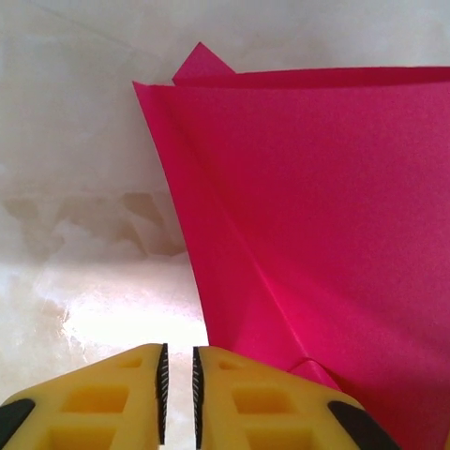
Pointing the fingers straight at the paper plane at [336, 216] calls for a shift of 5.0 centimeters to the right and 2.3 centimeters up.
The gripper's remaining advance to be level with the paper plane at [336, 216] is 4.0 centimeters.
